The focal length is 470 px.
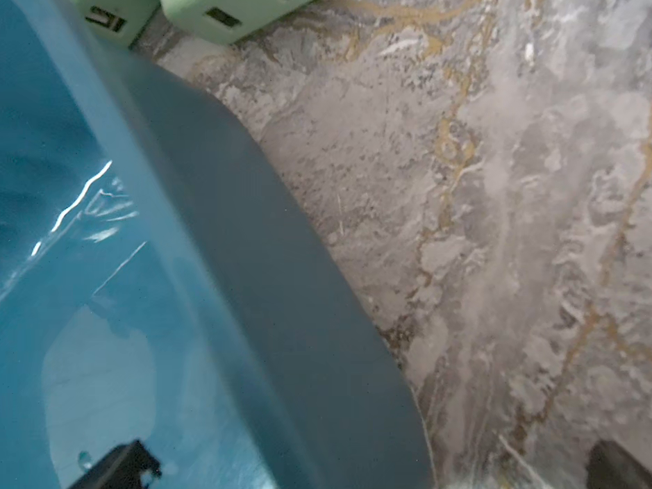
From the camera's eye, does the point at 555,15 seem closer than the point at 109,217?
Yes

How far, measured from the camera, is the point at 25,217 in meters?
0.17

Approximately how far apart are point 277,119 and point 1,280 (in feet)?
0.42

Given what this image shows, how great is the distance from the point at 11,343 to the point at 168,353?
76 mm

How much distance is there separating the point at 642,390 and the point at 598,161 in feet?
0.15

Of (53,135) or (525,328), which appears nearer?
(525,328)

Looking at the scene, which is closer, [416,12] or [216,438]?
[416,12]

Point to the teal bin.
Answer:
[233, 242]

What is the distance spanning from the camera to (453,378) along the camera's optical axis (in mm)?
111

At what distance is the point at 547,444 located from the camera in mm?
102

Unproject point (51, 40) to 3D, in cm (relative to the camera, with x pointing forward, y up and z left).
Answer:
(7.1, 2.8, 4.0)

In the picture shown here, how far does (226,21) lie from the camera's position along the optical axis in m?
0.13

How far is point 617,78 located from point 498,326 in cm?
5.7

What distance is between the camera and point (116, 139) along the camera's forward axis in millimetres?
65

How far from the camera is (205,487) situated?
0.485 feet

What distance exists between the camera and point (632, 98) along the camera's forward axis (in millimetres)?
91

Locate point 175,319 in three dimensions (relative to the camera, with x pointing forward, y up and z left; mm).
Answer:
(151, -21, 45)

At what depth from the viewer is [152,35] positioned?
0.504 ft
